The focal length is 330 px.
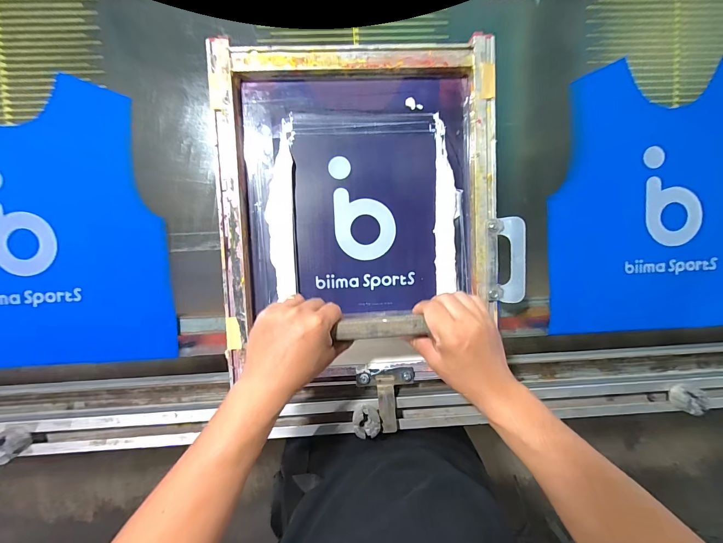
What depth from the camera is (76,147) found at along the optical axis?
49.4 centimetres

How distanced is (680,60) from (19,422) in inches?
43.97

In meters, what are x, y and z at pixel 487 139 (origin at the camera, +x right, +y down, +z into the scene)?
(0.181, -0.191, 0.470)

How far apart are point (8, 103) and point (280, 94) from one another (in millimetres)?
393

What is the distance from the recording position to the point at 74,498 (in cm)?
140.1

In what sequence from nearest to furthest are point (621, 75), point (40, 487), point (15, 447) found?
point (15, 447) → point (621, 75) → point (40, 487)

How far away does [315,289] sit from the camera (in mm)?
497

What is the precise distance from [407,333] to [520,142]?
93.3 cm

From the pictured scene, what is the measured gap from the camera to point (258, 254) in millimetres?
491

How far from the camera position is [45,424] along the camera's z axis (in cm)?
46.7

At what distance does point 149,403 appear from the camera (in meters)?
0.497

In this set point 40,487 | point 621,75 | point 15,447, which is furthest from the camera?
point 40,487

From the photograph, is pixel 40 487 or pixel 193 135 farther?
pixel 40 487

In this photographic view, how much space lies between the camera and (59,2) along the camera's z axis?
18.25 inches

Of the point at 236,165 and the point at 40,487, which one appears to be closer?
the point at 236,165

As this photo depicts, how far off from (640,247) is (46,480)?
211.1 centimetres

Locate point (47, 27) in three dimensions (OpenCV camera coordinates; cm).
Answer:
(-45.3, -35.2, 47.0)

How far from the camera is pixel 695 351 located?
544 millimetres

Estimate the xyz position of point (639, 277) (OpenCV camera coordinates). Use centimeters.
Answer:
(44.5, 1.0, 52.2)

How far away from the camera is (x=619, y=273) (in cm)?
52.2

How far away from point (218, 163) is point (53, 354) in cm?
58.0

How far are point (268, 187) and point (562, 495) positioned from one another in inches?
19.60
